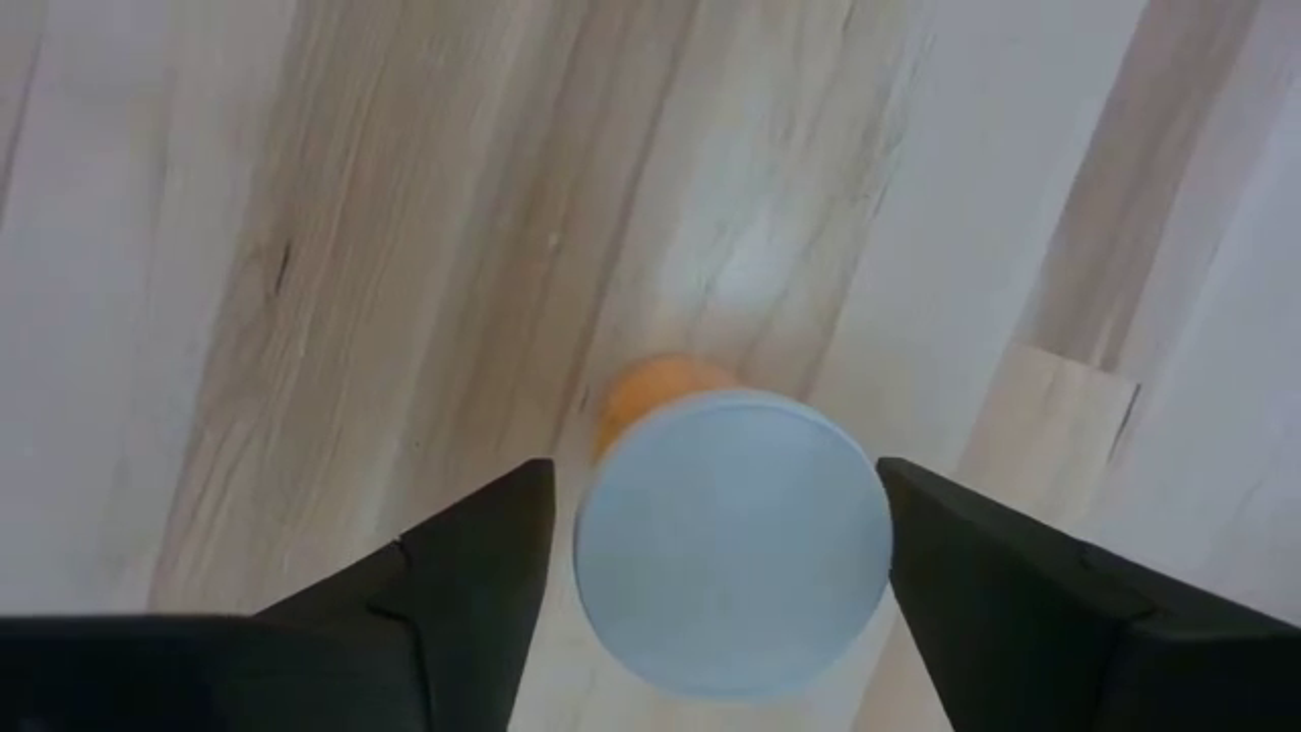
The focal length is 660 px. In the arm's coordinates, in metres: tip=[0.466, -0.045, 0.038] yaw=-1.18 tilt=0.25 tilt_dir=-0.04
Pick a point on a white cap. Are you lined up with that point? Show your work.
White cap: pixel (734, 529)
Where the gripper would land: (714, 482)
Gap right in the picture: about -0.001 m
Gap up in the picture: about -0.002 m
Picture right, in the arm's axes = (cos(yaw), sin(yaw)) = (cos(-1.18), sin(-1.18)) = (0.381, -0.925)
Picture up, in the arm's axes = (-sin(yaw), cos(yaw)) = (0.925, 0.381)
Move = gap right * picture right + gap up * picture up = -0.001 * (0.381, -0.925) + (-0.002) * (0.925, 0.381) = (-0.002, 0.000) m
New position = tip + move = (0.466, -0.045) + (-0.002, 0.000) = (0.464, -0.045) m
Distance to move = sqrt((-0.002)^2 + 0.000^2) = 0.002 m
Lined up (within 0.02 m)? 0.002 < 0.02, so yes
